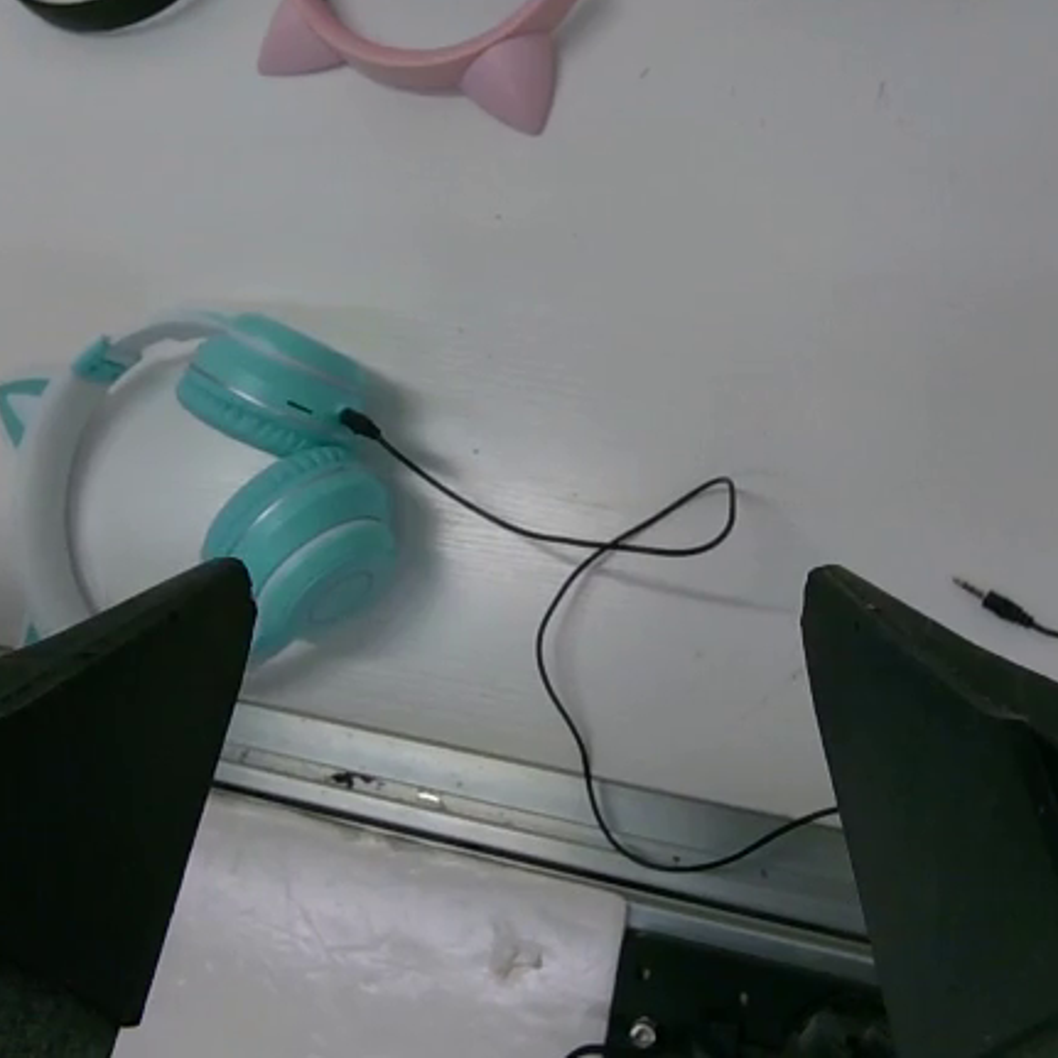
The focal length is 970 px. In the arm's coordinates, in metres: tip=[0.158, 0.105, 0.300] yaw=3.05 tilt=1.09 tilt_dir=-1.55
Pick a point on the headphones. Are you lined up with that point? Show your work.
Headphones: at (310, 536)
Where the gripper would land if lowered vertically: (694, 640)
Gap right in the image ≈ -0.147 m
Gap up in the image ≈ 0.040 m
Image right, in the arm's axes = (cos(yaw), sin(yaw)) = (cos(3.05), sin(3.05)) = (-0.996, 0.091)
Image up, in the arm's axes = (-sin(yaw), cos(yaw)) = (-0.091, -0.996)
Move = gap right × image right + gap up × image up = -0.147 × (-0.996, 0.091) + 0.040 × (-0.091, -0.996) = (0.143, -0.053) m
Target = tip + move = (0.158, 0.105) + (0.143, -0.053) = (0.301, 0.052) m
Length of the move = √(0.143² + (-0.053)²) = 0.153 m
Lined up (within 0.02 m)? 0.153 ≥ 0.02, so no
